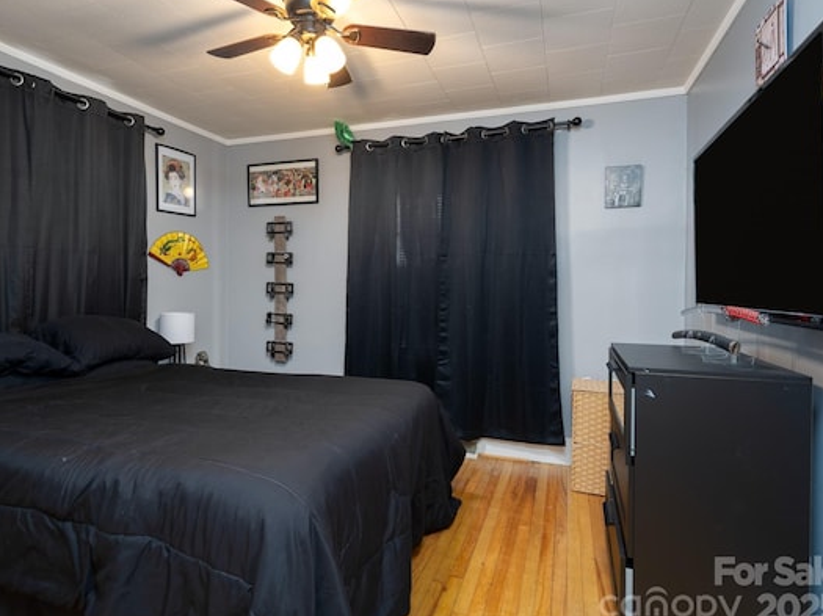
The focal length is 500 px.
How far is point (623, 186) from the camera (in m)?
3.252
